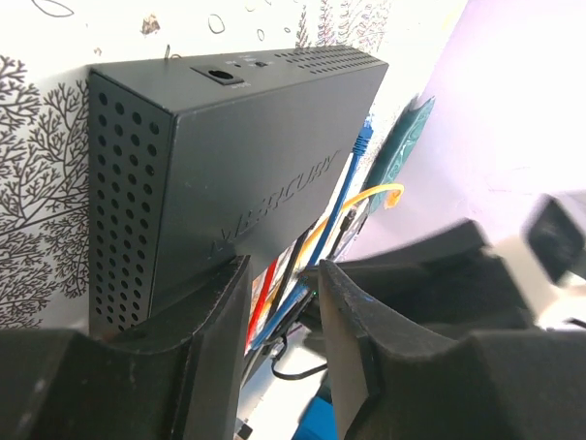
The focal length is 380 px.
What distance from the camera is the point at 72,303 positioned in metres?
0.11

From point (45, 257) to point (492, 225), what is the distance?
71.7 centimetres

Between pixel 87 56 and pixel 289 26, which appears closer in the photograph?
pixel 87 56

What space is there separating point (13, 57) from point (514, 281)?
9.32 inches

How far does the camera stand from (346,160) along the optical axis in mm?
225

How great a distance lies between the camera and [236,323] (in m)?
0.10

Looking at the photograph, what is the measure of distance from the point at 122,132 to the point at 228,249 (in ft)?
0.20

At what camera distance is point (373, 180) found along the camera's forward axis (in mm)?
546

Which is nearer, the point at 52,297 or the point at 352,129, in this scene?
the point at 52,297

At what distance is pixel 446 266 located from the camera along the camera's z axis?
0.780 feet

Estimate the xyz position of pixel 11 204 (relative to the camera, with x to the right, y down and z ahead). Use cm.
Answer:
(-6.0, -0.3, 7.8)

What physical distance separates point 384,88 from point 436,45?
19.6 cm

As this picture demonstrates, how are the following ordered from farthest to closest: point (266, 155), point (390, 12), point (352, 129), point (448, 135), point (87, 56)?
point (448, 135)
point (390, 12)
point (352, 129)
point (266, 155)
point (87, 56)

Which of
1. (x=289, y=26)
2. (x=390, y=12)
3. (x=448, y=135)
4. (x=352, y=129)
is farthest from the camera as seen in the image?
(x=448, y=135)

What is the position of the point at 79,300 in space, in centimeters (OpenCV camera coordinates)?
(-6.6, 2.5, 11.5)

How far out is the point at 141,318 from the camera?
106mm

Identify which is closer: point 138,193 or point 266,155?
point 138,193

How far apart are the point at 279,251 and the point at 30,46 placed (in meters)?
0.14

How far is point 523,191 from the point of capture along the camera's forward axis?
63.0cm

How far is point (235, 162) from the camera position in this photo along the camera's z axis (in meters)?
0.10

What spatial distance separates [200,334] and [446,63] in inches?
25.75

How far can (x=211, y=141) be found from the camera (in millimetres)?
88

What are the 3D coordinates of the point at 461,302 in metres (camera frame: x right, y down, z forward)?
(0.099, 0.048, 0.223)
